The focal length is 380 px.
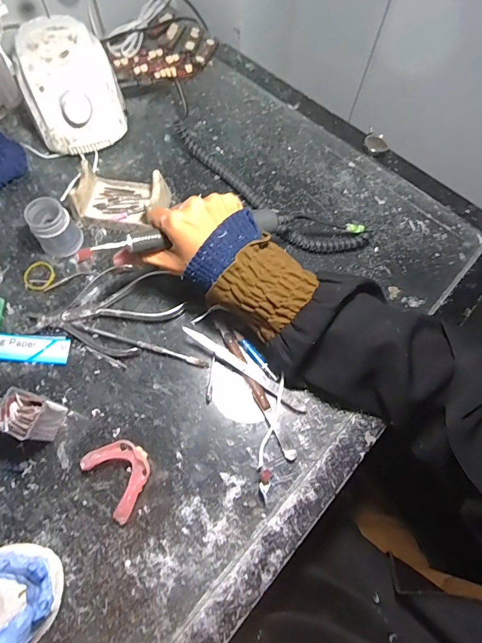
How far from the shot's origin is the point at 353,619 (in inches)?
12.05

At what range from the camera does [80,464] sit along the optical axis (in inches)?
13.17

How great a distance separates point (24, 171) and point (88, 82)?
0.128m

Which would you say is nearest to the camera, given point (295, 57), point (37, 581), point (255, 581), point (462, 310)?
point (37, 581)

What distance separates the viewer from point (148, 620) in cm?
29.7

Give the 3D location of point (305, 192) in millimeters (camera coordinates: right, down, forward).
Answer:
(80, -159, 468)

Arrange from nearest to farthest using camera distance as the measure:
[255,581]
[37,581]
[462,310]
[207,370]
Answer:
[37,581], [255,581], [207,370], [462,310]

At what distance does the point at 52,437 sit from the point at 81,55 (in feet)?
1.357

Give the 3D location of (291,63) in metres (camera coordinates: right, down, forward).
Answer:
(0.093, -0.472, 0.695)

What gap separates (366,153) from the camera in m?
0.494

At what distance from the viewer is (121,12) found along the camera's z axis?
0.570 metres

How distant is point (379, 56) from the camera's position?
0.623 m

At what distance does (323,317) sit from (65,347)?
0.826 feet

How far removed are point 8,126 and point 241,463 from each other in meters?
0.501

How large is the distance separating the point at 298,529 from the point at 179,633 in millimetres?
122

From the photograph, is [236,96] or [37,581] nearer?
[37,581]

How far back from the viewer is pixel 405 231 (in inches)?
17.75

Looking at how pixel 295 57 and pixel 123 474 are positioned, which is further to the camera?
pixel 295 57

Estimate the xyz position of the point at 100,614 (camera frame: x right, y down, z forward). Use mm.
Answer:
(-111, 231, 299)

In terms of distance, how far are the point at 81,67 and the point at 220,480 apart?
0.463m

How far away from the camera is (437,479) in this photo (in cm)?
35.9

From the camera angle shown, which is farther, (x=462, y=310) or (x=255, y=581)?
(x=462, y=310)

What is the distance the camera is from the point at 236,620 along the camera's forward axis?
304 mm
